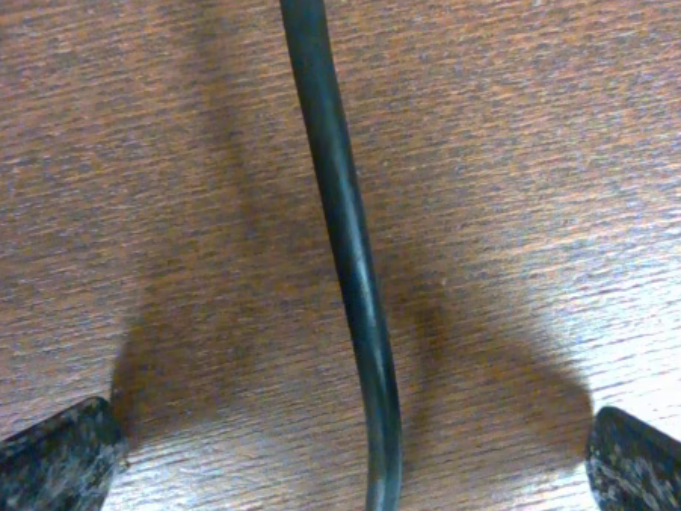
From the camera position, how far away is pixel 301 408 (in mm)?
99

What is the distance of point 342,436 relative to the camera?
9.9cm

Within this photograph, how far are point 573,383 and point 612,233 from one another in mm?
30

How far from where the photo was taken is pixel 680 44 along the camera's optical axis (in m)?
0.086

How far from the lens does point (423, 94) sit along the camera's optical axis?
0.294 feet

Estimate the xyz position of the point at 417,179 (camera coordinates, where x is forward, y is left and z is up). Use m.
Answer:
(0.092, -0.015, 0.014)

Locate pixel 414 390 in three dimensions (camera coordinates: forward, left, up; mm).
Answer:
(97, -15, -27)

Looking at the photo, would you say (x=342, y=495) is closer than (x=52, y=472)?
No

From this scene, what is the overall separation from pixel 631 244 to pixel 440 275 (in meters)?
0.037

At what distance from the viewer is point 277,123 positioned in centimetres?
9.2

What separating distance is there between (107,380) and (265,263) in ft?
0.131

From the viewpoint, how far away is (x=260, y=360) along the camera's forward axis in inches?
3.85

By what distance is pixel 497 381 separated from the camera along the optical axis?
96 millimetres

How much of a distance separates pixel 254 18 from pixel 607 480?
107 millimetres

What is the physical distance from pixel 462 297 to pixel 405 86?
4.1 cm

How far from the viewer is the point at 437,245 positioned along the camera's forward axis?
0.093 metres

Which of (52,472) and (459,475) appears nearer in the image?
(52,472)

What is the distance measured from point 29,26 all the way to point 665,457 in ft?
0.429

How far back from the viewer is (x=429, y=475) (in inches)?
3.90

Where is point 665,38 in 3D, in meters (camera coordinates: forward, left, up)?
(0.086, -0.059, 0.040)
